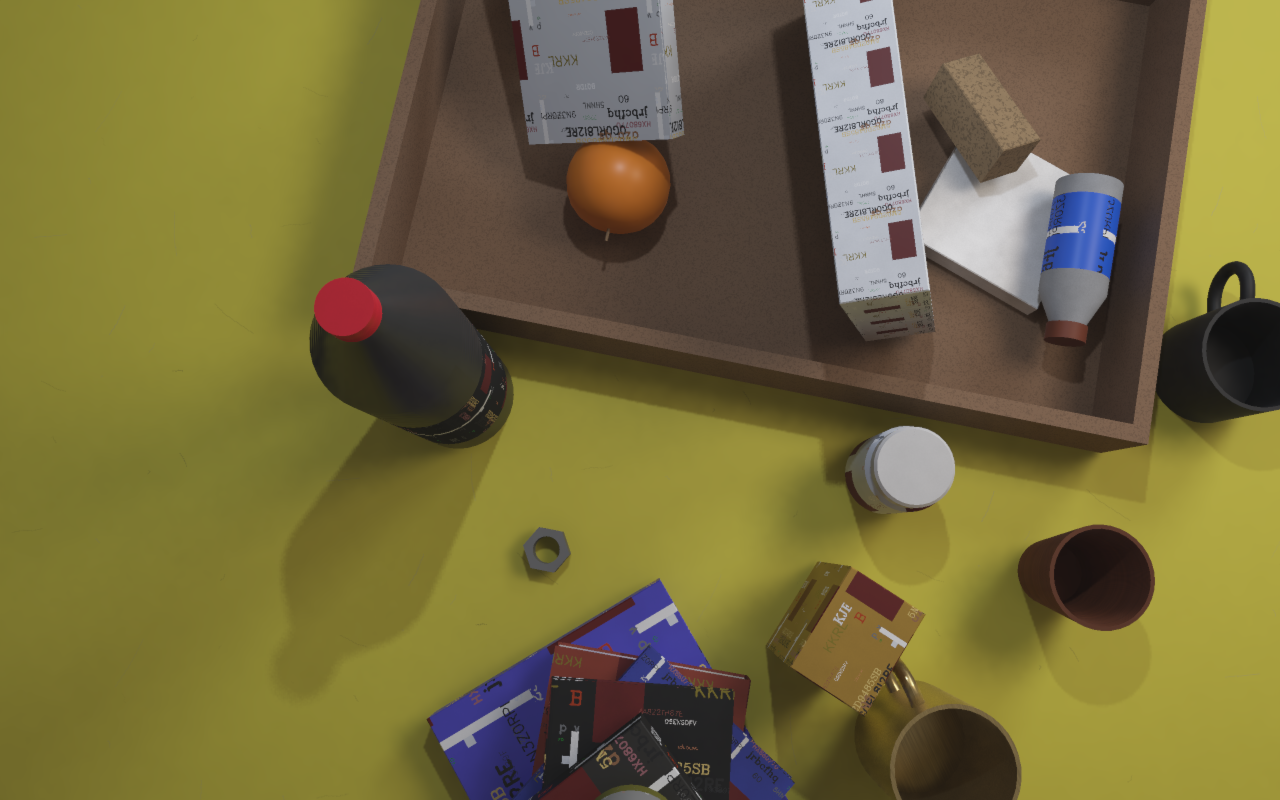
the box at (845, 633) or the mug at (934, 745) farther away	the mug
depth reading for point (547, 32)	73.0 cm
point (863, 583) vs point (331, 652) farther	point (331, 652)
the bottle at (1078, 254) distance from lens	74.0 cm
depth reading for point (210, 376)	80.3 cm
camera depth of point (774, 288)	80.7 cm
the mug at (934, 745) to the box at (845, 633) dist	18.2 cm
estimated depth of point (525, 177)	82.1 cm
